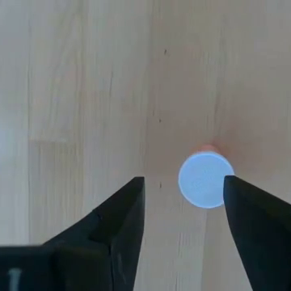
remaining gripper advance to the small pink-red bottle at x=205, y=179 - 0.013m.
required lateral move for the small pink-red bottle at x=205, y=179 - Right.
